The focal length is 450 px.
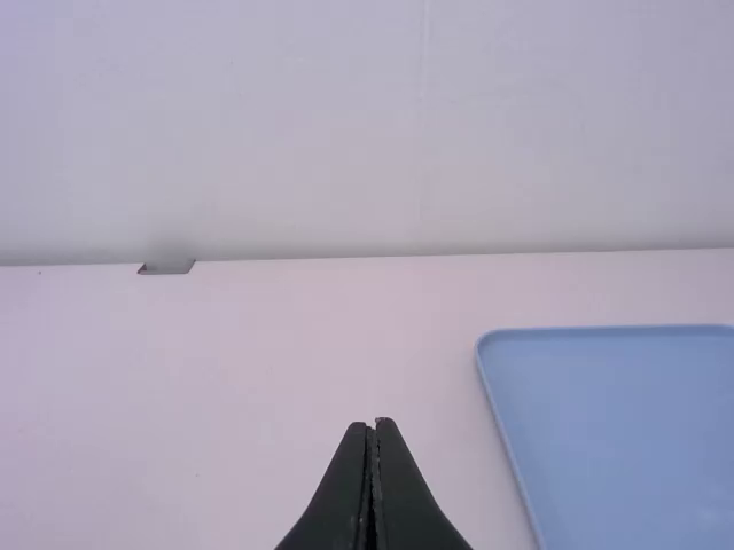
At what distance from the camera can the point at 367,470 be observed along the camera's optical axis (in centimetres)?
7.3

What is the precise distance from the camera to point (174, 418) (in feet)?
1.159

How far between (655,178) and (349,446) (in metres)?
0.619

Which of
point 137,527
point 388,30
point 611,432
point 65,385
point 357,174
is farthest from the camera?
point 357,174

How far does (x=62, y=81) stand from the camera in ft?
1.614

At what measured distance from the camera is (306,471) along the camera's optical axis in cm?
31.3

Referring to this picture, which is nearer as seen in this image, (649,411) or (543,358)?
(649,411)

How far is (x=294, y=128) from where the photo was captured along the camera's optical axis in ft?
1.714

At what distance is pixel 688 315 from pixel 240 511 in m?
0.467

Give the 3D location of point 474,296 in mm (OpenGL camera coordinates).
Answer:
(118, -18, -503)

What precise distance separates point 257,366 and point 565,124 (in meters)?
0.436

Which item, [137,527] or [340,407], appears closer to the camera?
[137,527]

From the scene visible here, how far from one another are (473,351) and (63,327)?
16.27 inches

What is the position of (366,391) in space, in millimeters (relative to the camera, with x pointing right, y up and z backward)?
(-2, -93, -379)

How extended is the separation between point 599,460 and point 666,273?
0.331 metres

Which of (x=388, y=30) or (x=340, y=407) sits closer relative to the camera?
(x=340, y=407)

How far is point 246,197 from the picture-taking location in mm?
562

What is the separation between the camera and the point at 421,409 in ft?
1.183

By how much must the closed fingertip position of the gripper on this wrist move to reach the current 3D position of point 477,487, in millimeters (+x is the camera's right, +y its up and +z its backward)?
(73, -105, -206)

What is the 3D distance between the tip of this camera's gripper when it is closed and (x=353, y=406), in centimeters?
27.9

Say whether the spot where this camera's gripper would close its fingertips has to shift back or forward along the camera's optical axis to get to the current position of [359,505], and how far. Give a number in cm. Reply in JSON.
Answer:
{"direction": "back", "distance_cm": 3.2}

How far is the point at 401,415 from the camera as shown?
0.356 m

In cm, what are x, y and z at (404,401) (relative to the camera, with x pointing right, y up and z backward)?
(2.9, -9.9, -36.8)

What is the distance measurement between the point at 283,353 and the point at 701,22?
0.549 m

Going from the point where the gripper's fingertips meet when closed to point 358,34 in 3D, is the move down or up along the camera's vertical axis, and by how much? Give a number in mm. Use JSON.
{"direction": "up", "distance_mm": 295}

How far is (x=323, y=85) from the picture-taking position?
1.637 ft

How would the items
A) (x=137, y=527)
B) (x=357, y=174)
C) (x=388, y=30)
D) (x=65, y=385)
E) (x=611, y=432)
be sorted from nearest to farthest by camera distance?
(x=137, y=527)
(x=611, y=432)
(x=65, y=385)
(x=388, y=30)
(x=357, y=174)
